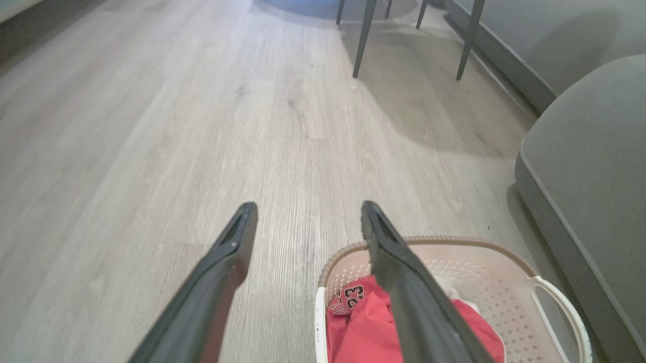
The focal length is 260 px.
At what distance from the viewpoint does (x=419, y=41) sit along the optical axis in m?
1.12

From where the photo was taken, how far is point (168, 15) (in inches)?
46.01

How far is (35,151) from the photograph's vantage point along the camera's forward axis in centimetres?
62.0

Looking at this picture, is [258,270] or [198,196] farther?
[198,196]

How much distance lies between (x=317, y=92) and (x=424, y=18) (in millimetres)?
886

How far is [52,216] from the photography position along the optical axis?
517 millimetres

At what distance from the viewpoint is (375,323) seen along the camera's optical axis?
355mm

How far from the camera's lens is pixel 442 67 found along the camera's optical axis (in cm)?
98.7

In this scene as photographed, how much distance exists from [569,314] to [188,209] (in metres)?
0.63

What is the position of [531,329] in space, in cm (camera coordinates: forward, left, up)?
(33.2, -27.1, -19.3)

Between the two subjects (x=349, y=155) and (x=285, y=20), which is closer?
(x=349, y=155)

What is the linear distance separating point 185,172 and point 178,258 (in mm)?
219

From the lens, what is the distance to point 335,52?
101.3 centimetres

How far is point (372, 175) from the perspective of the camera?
635 millimetres

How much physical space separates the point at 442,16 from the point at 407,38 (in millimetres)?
414

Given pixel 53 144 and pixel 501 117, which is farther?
pixel 501 117

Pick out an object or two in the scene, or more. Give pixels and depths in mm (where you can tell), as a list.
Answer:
- dark skirting board [495,62]: 958 mm
- grey wall [531,30]: 793 mm
- low pale ledge [4,6]

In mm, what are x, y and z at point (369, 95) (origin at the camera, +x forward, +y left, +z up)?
(839, -150, 281)
